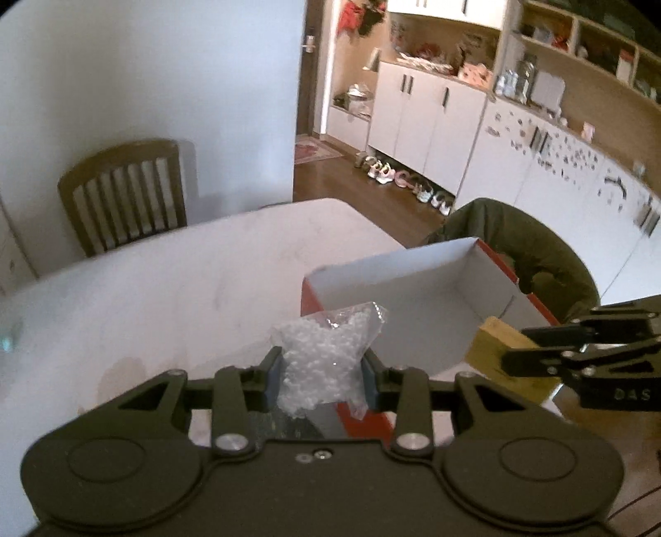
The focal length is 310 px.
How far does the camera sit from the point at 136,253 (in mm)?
468

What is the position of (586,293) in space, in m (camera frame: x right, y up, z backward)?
(0.596, -0.026, -0.517)

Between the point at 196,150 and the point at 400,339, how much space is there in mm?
1046

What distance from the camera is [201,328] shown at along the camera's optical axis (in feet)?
1.258

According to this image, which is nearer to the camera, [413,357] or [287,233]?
[413,357]

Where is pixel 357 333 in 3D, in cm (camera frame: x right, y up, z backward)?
(1.6, -2.5, -14.7)

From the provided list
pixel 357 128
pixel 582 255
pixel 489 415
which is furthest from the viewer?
pixel 357 128

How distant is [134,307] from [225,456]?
42.5 centimetres

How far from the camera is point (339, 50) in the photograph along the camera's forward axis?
2284 millimetres

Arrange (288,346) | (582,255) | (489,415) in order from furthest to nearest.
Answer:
(582,255) → (288,346) → (489,415)

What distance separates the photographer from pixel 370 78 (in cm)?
227.0

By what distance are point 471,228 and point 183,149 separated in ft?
3.345

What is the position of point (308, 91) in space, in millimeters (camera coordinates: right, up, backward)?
(-163, 1893, -2648)

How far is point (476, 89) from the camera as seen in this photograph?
57.98 inches

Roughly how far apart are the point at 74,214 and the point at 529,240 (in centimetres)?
135.1

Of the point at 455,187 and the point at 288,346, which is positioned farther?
the point at 455,187

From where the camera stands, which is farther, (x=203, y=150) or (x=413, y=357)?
(x=203, y=150)

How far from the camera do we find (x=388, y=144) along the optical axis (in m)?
2.290

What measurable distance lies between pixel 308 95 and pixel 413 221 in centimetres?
176.4

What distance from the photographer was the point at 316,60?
2419mm

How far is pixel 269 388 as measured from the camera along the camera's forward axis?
0.347 feet

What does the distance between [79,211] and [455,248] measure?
3.557ft

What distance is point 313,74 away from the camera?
252.7 centimetres
